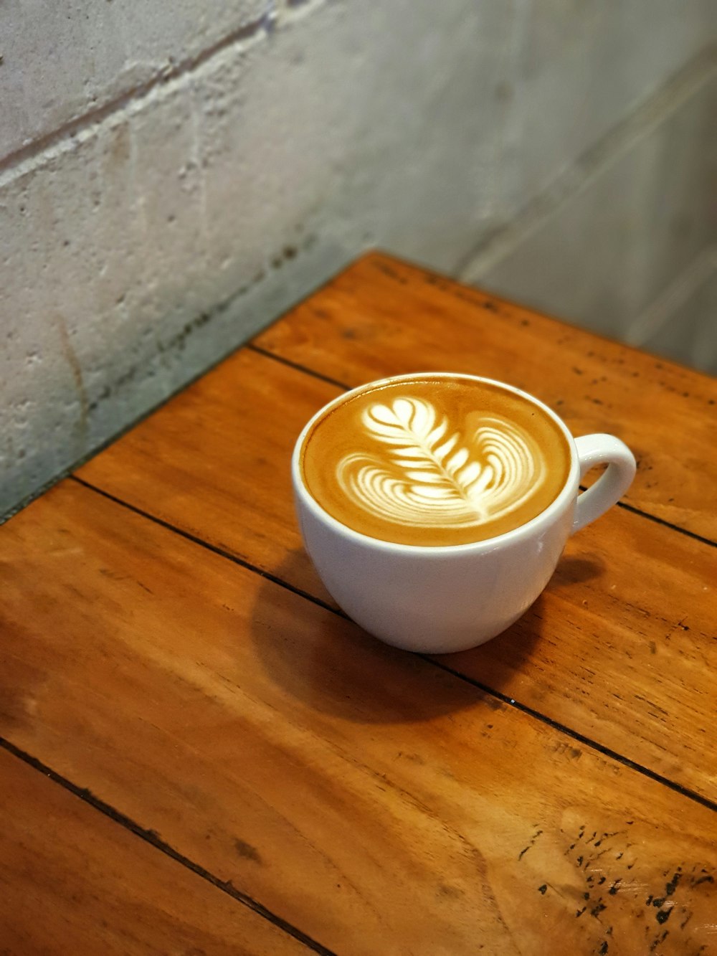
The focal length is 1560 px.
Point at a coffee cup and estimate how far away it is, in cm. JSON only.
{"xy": [444, 504], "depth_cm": 52.5}
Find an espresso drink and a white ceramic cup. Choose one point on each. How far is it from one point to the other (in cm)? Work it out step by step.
Espresso drink: at (435, 460), depth ~ 54.4 cm
White ceramic cup: at (455, 573), depth ~ 50.4 cm
Gap in the image plane ~ 3.7 cm
Depth gap = 54.4 - 50.4 = 4.0 cm
Distance = sqrt(gap in the image plane**2 + depth gap**2) = sqrt(3.7**2 + 4.0**2) = 5.4 cm
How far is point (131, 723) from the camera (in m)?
0.53
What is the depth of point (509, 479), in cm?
53.2
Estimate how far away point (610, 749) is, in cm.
52.6
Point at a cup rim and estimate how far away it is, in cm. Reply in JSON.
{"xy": [435, 550], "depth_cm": 50.0}
